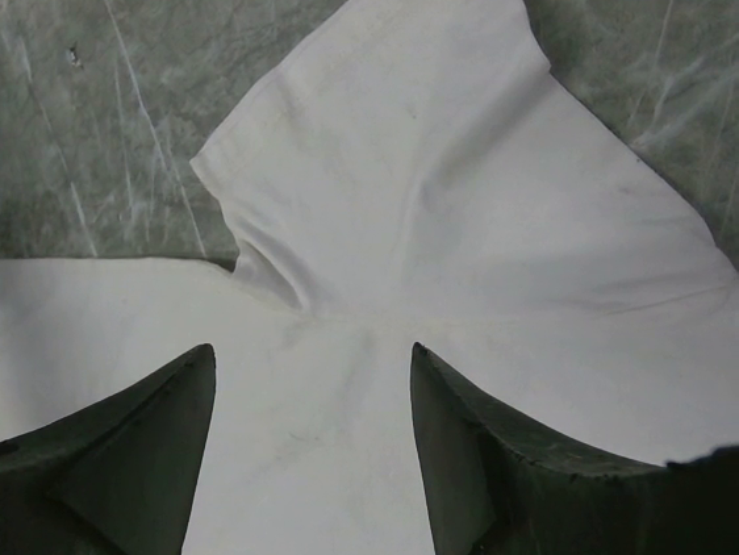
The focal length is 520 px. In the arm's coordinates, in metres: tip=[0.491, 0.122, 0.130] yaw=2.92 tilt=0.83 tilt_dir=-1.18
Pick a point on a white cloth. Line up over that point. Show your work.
White cloth: at (413, 187)
Spot straight below the gripper: (448, 288)
Gap right in the picture ≈ -0.016 m
Gap up in the picture ≈ 0.046 m
Picture right, in the arm's axes = (cos(yaw), sin(yaw)) = (cos(2.92), sin(2.92)) = (-0.976, 0.220)
Picture up, in the arm's axes = (-sin(yaw), cos(yaw)) = (-0.220, -0.976)
Move = gap right * picture right + gap up * picture up = -0.016 * (-0.976, 0.220) + 0.046 * (-0.220, -0.976) = (0.005, -0.048) m
New position = tip + move = (0.491, 0.122) + (0.005, -0.048) = (0.496, 0.074) m
Distance to move = sqrt(0.005^2 + (-0.048)^2) = 0.048 m
Lined up to begin with (within 0.02 m)? 0.048 >= 0.02, so no
